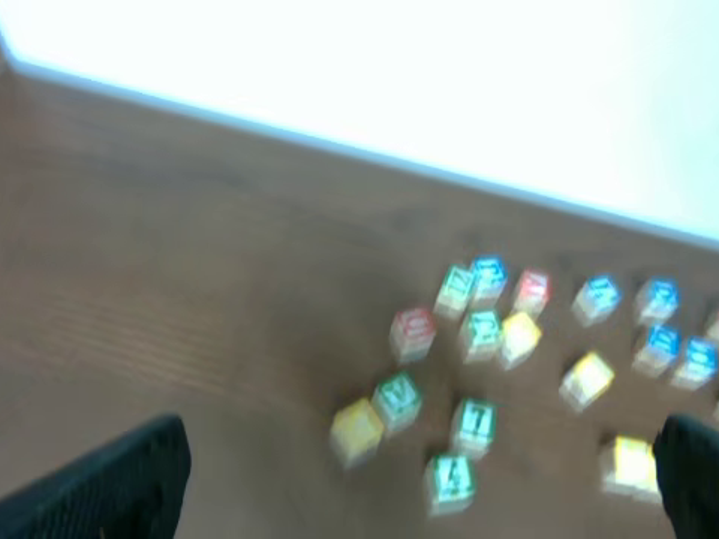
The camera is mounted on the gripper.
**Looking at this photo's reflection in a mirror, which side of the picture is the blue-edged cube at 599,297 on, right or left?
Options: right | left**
left

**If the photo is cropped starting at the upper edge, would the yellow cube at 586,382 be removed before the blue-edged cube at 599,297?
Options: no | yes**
no

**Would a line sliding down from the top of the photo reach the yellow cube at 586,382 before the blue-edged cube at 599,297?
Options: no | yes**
no

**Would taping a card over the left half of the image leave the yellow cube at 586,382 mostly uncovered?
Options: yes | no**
yes

